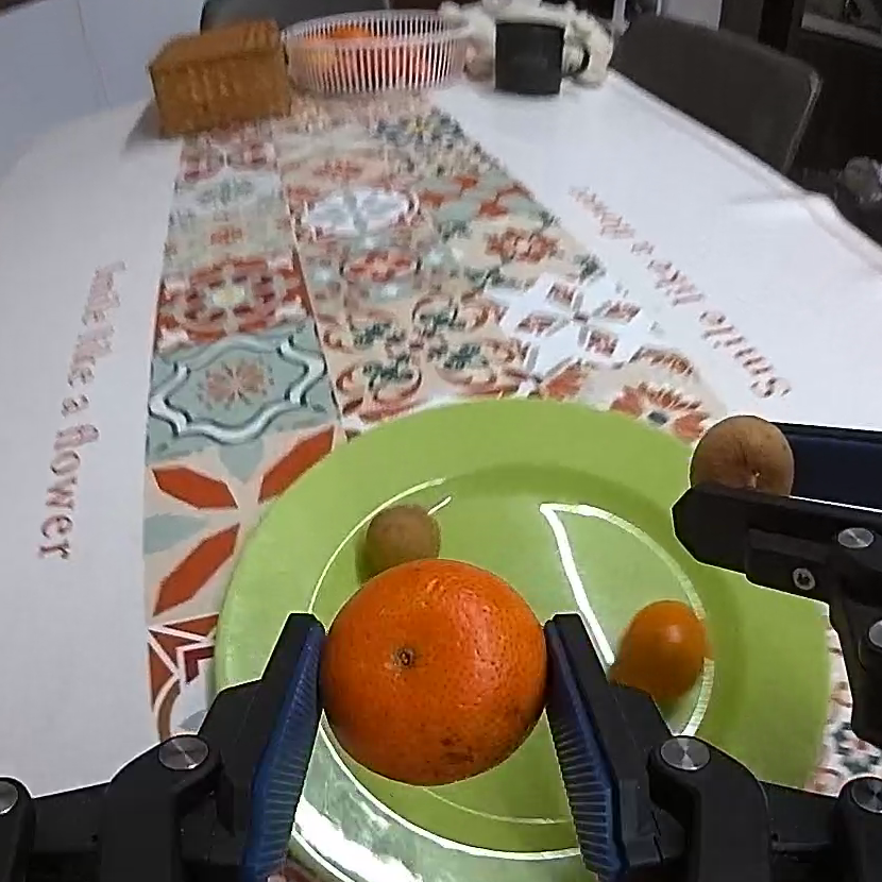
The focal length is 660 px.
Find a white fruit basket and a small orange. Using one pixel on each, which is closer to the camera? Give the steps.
White fruit basket: at (360, 52), depth ≈ 67.2 cm
Small orange: at (437, 651), depth ≈ 9.7 cm
Depths: 9.7 < 67.2
Closer to the camera: small orange
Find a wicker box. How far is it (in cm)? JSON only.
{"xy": [224, 75], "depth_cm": 60.8}
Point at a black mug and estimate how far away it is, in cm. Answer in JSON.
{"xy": [525, 47], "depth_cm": 65.6}
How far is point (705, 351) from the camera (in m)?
0.348
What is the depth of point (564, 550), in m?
0.251
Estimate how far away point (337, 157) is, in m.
0.558
